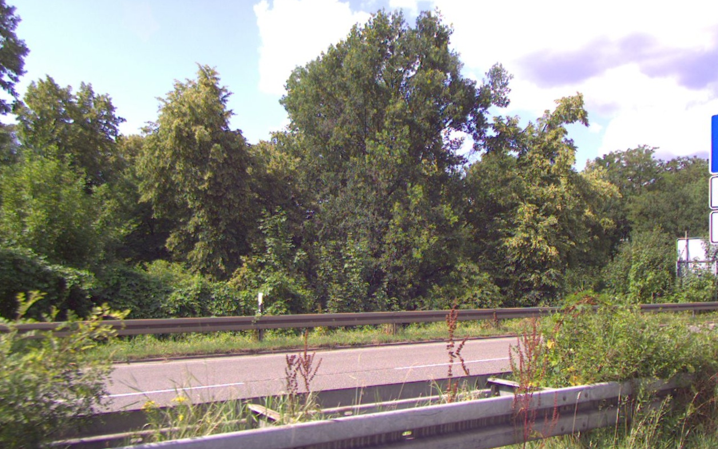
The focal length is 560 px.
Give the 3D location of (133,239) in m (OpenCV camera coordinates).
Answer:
(-12.91, 0.83, 31.81)

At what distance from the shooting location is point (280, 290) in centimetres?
1803

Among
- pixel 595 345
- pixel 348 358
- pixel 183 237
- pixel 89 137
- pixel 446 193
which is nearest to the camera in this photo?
pixel 595 345

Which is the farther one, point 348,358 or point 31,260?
point 31,260

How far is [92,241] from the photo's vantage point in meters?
16.8

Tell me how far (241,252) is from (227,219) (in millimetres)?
2083

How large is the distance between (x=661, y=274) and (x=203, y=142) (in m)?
22.6

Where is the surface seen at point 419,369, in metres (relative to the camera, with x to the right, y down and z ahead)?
(1.01, 2.36, 9.40)

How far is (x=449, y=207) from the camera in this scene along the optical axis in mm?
30085

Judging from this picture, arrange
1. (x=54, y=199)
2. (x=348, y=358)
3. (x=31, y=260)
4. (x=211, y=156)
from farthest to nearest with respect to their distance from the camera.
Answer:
1. (x=211, y=156)
2. (x=54, y=199)
3. (x=31, y=260)
4. (x=348, y=358)

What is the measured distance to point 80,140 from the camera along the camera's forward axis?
131 feet

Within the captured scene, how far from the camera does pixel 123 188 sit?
32.6 meters

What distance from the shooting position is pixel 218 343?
12.3 meters

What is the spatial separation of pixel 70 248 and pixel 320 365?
9.91 metres

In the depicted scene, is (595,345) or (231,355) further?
(231,355)

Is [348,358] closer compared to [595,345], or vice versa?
[595,345]

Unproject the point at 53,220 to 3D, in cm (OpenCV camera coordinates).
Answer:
(-848, -9, 1542)

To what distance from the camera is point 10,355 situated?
10480 mm

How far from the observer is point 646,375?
13.6 ft

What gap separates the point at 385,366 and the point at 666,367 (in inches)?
236

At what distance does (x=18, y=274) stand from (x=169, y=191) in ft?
54.3

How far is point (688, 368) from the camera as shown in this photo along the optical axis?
4410 millimetres

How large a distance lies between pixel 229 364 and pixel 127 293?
275 inches
